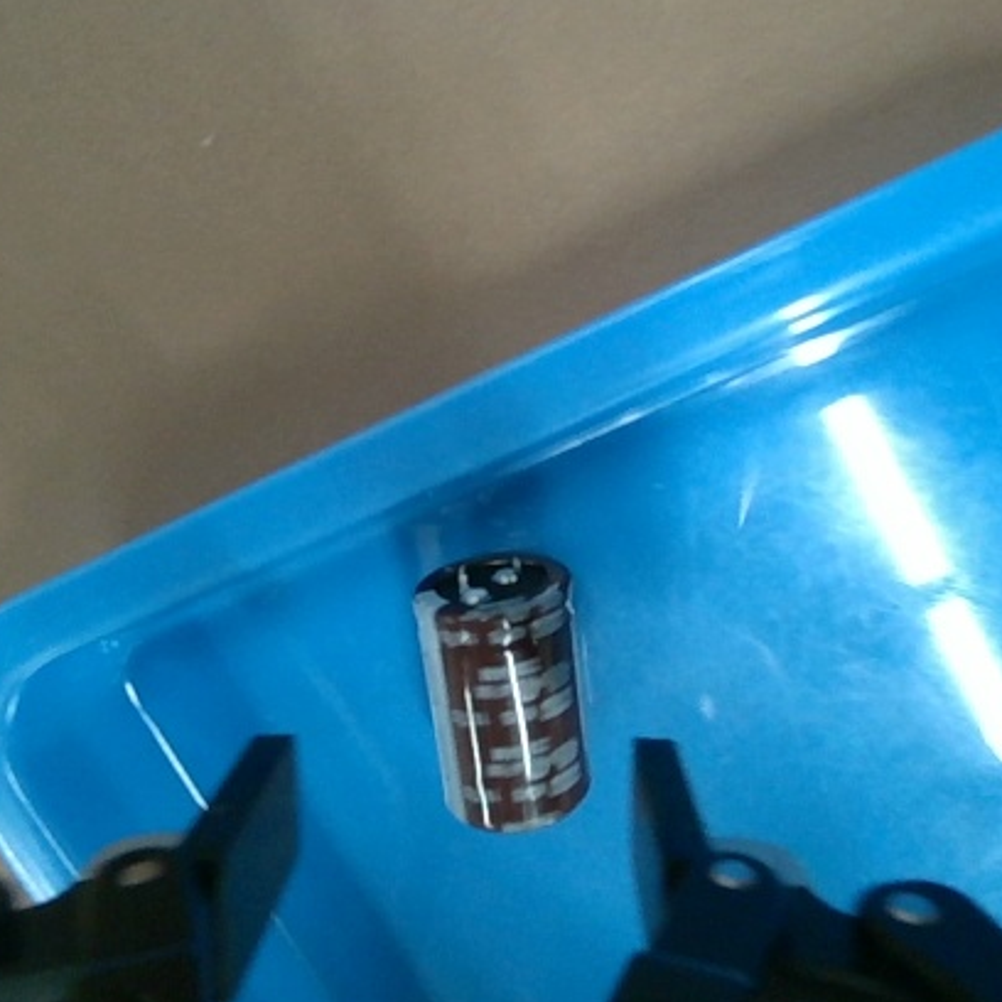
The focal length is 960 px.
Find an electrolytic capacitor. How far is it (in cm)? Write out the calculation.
Pixel: (494, 617)
Edges: (488, 556), (516, 829)
Apparent size = √((516 - 488)² + (829 - 556)²) = 274 px
Physical size ≈ 5.1 cm
Depth = focal length × physical size / apparent size = 960 × 5.1 / 274 = 17.9 cm
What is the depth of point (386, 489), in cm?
15.6
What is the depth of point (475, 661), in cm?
16.8
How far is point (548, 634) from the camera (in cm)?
17.0
